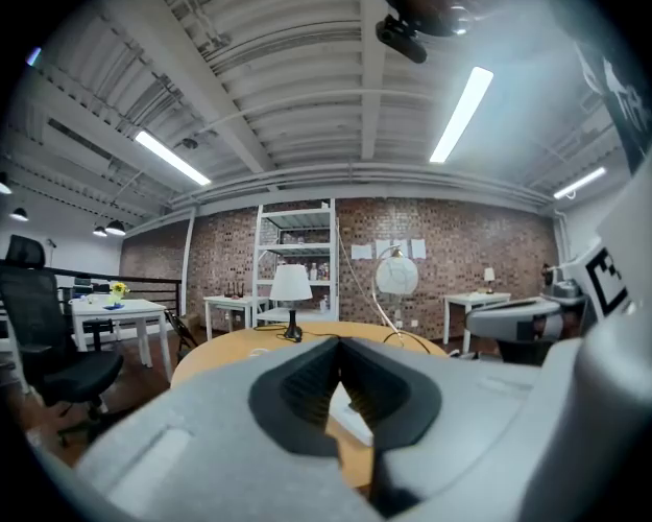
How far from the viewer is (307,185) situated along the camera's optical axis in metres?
2.251

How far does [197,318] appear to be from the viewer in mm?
2075

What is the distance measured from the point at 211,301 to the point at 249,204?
1583 millimetres

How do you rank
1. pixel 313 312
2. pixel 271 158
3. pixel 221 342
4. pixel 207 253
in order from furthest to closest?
1. pixel 207 253
2. pixel 271 158
3. pixel 313 312
4. pixel 221 342

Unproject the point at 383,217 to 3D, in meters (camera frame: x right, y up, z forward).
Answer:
(0.803, 0.610, 2.077)

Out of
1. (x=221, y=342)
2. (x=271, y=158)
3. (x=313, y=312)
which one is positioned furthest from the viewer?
(x=271, y=158)

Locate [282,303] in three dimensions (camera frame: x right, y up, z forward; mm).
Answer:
(-605, -583, 2080)

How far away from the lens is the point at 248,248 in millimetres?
2246

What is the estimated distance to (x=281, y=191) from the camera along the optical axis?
2294 millimetres

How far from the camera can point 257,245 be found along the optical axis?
5.487 feet

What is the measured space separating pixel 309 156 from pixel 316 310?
2.117m

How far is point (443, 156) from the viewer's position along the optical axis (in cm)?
119.6

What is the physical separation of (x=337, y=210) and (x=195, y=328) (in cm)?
290.3

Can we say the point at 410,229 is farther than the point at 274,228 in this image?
No

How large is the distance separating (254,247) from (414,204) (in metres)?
2.479

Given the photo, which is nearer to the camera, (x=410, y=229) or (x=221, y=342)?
(x=221, y=342)

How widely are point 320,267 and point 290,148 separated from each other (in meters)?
1.642

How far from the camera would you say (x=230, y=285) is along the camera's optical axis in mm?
2181

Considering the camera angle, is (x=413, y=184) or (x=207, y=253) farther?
(x=207, y=253)

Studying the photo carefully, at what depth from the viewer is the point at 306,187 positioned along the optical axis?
225.3 cm

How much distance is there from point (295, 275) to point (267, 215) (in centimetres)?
128.5

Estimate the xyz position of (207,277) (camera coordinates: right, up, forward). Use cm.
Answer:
(-197.5, -26.8, 224.7)

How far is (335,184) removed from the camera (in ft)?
7.223
